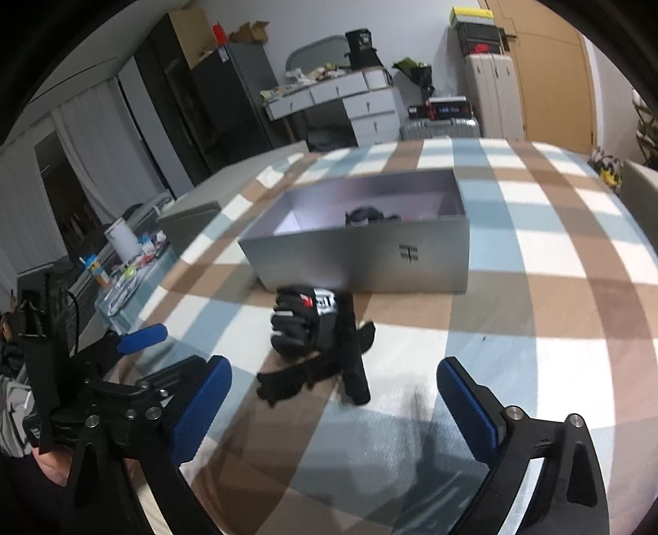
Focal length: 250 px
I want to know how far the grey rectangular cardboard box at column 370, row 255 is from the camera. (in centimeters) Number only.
17.4
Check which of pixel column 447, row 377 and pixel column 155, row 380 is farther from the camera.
pixel column 155, row 380
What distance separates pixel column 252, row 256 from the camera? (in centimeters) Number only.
21.2
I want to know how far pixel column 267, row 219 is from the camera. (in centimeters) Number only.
23.9
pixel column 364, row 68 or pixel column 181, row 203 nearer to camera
pixel column 181, row 203
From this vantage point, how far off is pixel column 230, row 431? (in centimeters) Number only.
14.6
